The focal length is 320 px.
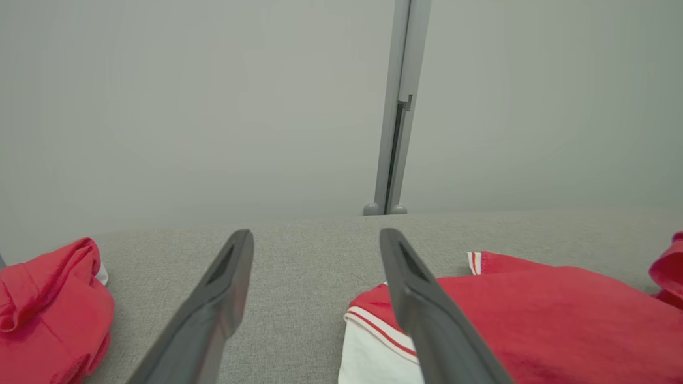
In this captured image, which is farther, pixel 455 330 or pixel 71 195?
pixel 71 195

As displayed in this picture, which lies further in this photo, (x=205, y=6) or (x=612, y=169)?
(x=612, y=169)

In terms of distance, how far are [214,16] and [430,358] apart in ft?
2.301

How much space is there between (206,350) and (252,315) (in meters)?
0.232

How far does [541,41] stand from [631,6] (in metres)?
0.205

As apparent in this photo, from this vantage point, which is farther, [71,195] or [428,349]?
[71,195]

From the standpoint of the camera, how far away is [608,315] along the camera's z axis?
23.6cm

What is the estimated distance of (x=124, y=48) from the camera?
0.600 meters

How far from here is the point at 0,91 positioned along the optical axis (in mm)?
585

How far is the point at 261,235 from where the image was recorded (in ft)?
1.387

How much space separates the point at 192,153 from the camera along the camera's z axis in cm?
70.0

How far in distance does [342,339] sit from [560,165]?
81.8 cm

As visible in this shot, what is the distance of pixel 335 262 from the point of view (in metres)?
0.360

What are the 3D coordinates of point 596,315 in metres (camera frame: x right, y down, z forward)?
(0.191, 0.092, 0.237)

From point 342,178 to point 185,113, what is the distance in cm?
37.4

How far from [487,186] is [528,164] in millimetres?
108

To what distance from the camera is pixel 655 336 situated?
0.727ft

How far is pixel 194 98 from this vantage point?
656mm

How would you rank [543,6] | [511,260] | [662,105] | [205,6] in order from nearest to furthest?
[511,260], [205,6], [543,6], [662,105]

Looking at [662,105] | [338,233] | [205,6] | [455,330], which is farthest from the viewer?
[662,105]

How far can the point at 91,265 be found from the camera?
27.3 centimetres

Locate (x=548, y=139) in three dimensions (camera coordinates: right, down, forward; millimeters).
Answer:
(495, -126, 796)

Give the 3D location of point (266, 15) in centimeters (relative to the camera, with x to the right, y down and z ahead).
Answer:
(-14.4, -33.6, 62.0)
